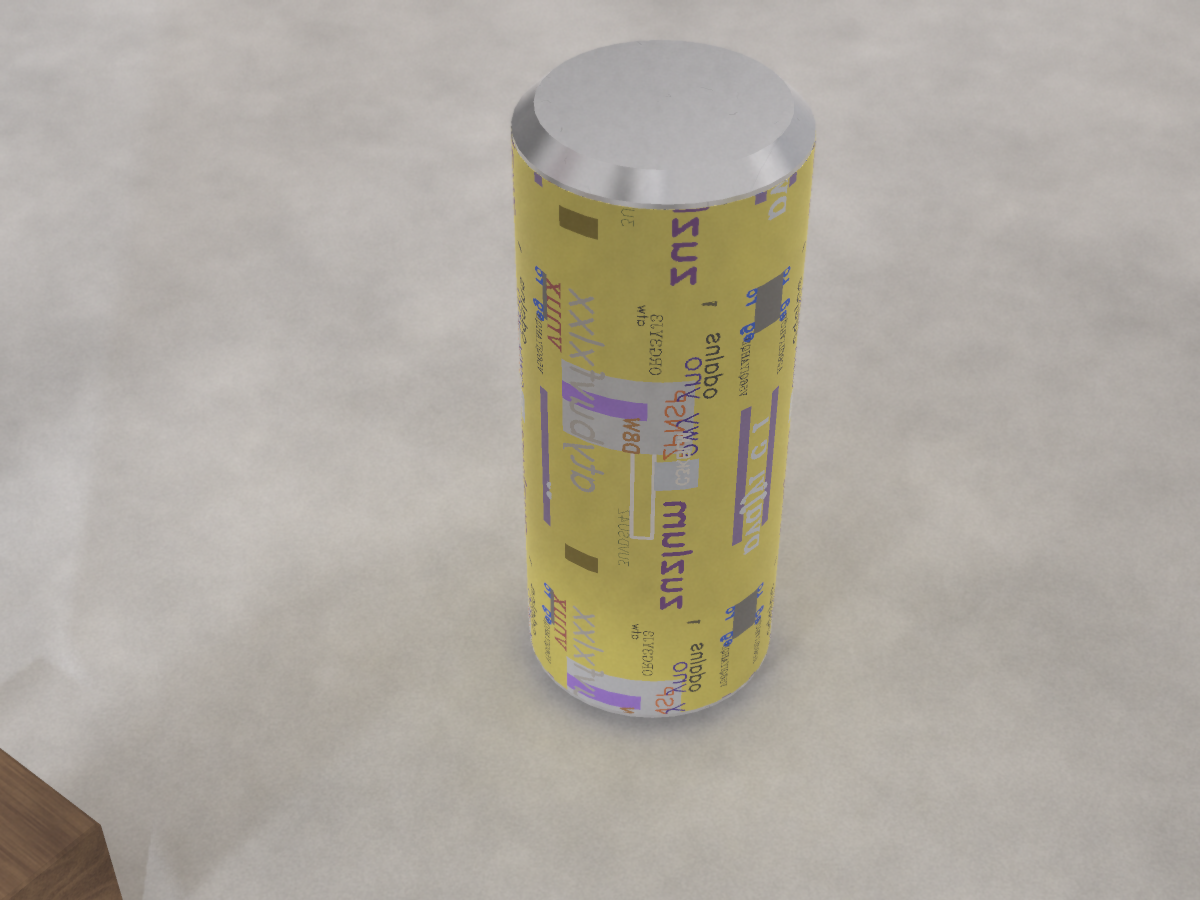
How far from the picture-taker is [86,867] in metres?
0.310

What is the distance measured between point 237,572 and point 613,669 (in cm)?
9.9

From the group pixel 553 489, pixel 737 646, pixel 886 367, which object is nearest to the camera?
pixel 553 489

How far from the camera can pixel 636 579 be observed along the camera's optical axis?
34.4cm

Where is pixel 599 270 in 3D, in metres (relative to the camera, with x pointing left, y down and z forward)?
(0.000, -0.030, 0.299)

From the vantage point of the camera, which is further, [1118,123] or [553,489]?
[1118,123]

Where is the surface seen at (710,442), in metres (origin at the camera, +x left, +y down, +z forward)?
(-0.020, -0.001, 0.323)

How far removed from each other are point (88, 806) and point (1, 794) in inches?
1.81

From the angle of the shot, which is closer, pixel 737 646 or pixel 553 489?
pixel 553 489

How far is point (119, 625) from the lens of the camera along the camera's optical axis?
1.298 feet

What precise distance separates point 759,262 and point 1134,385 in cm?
19.5

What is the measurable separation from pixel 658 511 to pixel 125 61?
34.4cm

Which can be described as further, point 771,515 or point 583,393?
point 771,515

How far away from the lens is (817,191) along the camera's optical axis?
1.748 feet

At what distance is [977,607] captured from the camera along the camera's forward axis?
400 mm

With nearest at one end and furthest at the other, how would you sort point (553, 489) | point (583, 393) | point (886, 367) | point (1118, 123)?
point (583, 393) → point (553, 489) → point (886, 367) → point (1118, 123)

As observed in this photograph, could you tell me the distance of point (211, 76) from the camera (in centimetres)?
58.7

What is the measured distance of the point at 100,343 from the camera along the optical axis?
47.5cm

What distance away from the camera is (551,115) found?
0.302 meters

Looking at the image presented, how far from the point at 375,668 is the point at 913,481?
0.459 ft

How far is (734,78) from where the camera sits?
0.312 metres

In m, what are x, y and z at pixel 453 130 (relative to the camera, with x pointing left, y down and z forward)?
(0.046, -0.101, 0.560)

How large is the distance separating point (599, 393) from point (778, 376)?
0.034m
